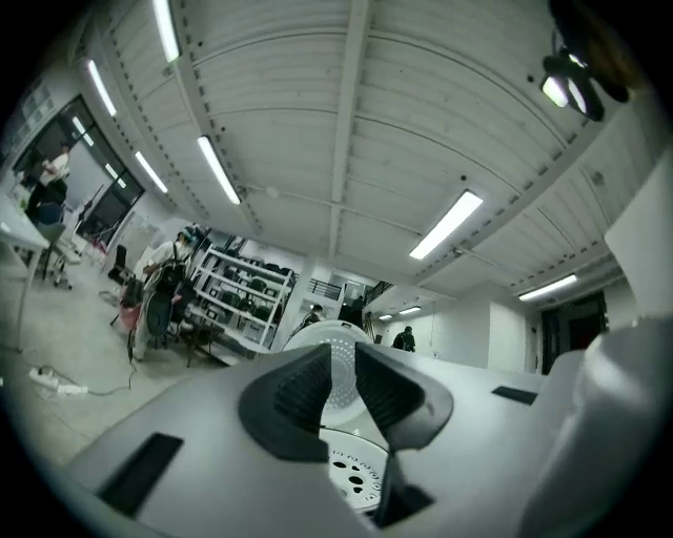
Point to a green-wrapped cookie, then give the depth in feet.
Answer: I can't answer that: there isn't a green-wrapped cookie in the photo.
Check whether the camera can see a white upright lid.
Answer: yep
